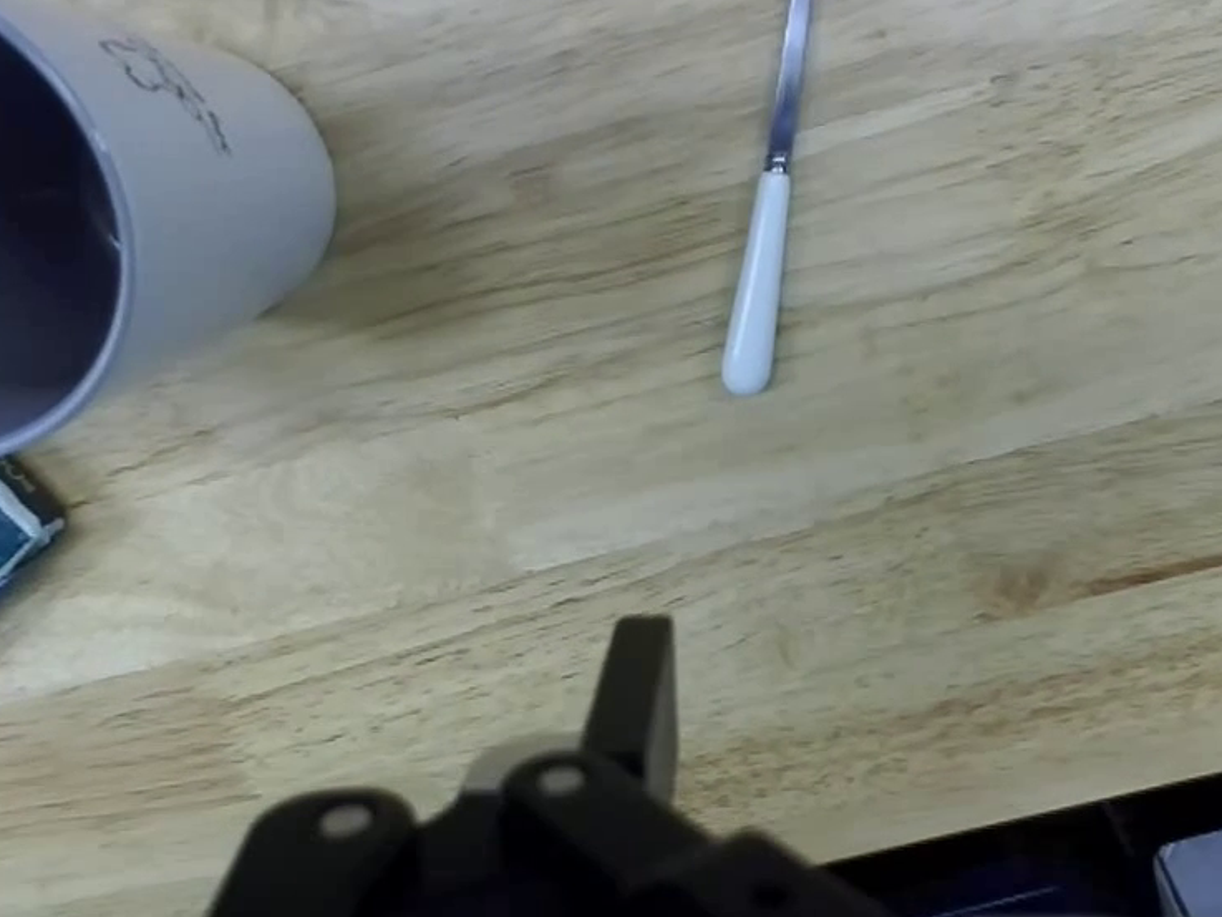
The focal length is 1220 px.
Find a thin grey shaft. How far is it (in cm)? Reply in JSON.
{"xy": [778, 153], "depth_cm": 32.1}
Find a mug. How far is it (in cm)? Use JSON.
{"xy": [25, 183], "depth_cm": 29.6}
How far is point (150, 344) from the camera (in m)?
0.23
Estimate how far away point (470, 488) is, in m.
0.35
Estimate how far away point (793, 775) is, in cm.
38.6
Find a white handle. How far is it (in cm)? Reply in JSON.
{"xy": [748, 352], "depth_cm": 33.5}
